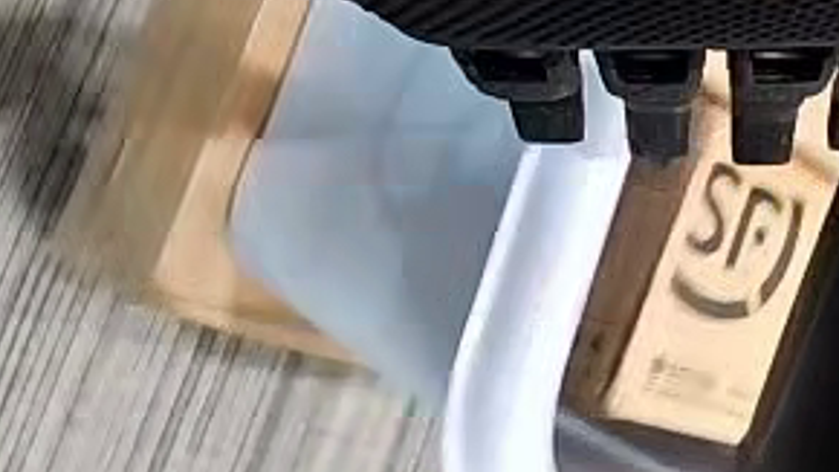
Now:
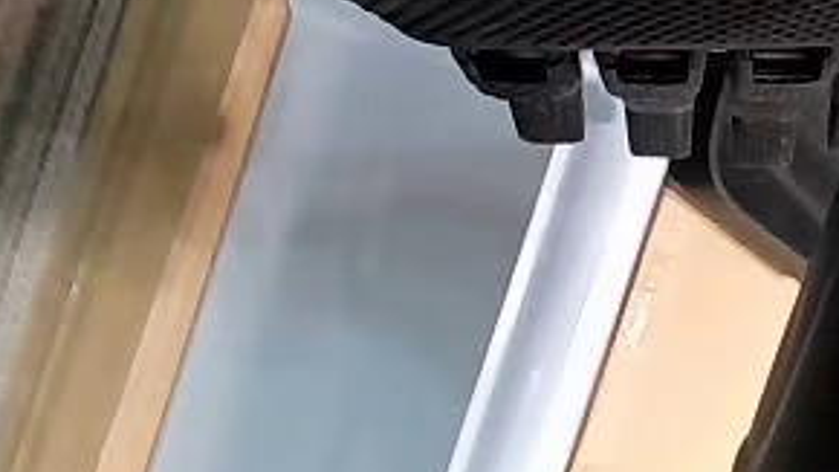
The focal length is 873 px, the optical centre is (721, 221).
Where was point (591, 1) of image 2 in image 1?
on the gripper
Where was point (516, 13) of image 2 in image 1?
on the gripper
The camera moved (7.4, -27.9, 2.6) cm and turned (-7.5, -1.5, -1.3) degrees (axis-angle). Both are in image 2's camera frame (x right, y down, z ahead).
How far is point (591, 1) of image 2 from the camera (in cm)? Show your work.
Match in image 1: it moves with the camera, so can't triangulate
Depth ≈ 8.7 cm
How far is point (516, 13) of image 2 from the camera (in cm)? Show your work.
Match in image 1: it moves with the camera, so can't triangulate
Depth ≈ 9.1 cm
